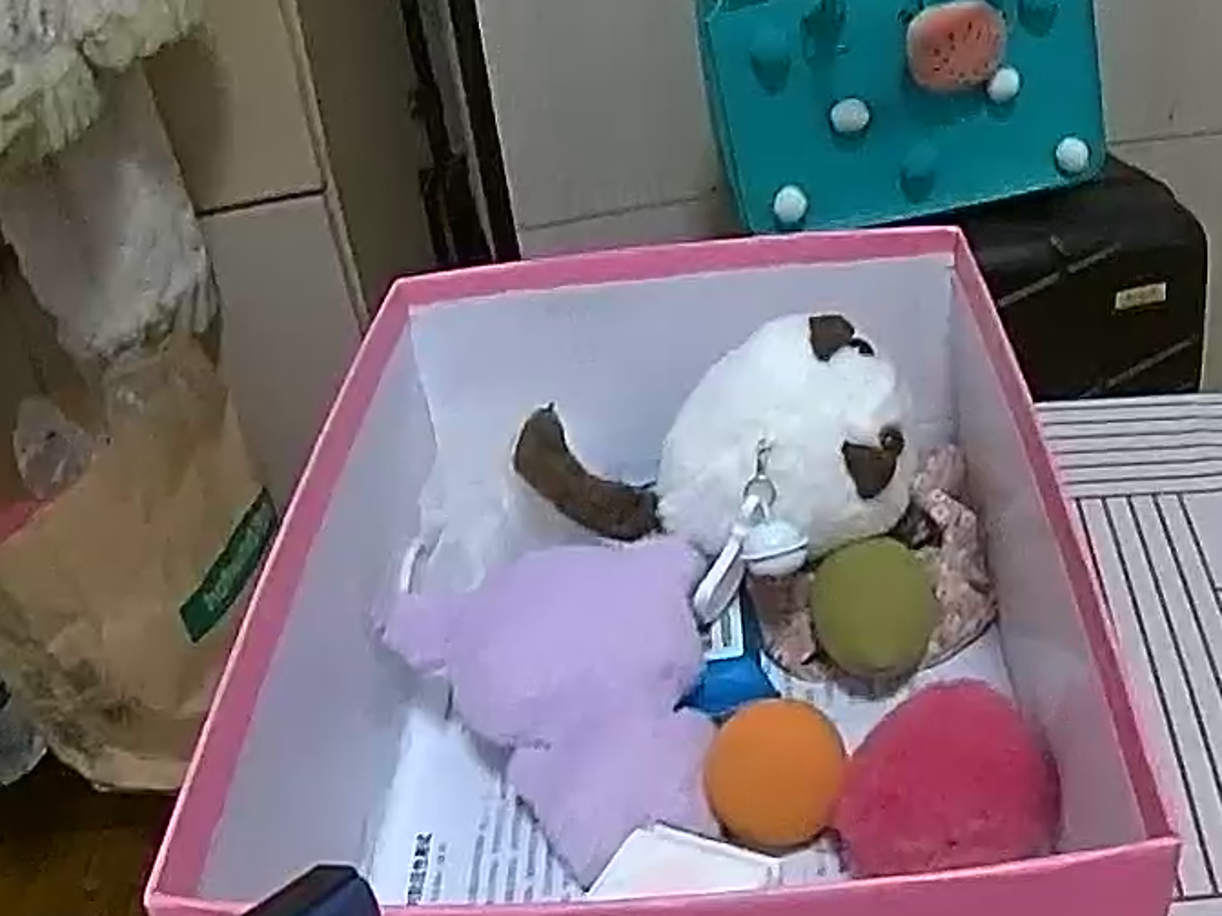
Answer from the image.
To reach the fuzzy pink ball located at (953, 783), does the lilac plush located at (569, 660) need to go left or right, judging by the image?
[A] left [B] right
[B] right

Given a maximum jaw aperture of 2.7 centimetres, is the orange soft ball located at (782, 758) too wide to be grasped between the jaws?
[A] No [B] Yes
[B] Yes

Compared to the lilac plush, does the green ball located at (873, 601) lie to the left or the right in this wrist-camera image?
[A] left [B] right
[B] right

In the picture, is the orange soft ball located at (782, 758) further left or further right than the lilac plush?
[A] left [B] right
[B] right

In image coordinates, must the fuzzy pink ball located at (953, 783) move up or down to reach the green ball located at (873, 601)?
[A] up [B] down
[A] up

